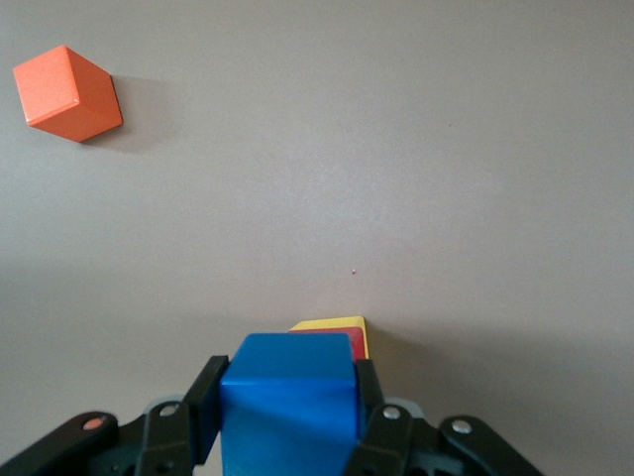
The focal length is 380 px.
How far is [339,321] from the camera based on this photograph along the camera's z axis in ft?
0.923

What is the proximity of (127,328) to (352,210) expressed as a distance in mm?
216

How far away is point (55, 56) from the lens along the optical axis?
29.0 centimetres

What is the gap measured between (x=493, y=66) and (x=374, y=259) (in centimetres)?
16.5

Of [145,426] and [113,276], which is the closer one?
[145,426]

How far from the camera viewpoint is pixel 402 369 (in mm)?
281

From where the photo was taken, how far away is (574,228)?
10.35 inches

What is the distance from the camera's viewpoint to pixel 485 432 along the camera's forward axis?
0.104m

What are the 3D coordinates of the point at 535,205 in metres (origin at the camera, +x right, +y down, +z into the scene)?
(0.152, -0.024, 0.268)

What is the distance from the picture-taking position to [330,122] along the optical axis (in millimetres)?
298

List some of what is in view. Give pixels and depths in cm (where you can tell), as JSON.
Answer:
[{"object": "blue block", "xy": [288, 397], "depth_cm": 13.6}, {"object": "red block", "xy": [359, 342]}]

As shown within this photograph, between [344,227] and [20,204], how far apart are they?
30.4 centimetres

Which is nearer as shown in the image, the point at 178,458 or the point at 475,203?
the point at 178,458

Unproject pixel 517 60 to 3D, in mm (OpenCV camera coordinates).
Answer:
(143, -129, 274)

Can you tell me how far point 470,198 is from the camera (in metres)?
0.276

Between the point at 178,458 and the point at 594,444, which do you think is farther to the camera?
the point at 594,444

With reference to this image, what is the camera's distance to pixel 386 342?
0.933 ft

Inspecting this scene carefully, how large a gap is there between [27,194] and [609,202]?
478 millimetres
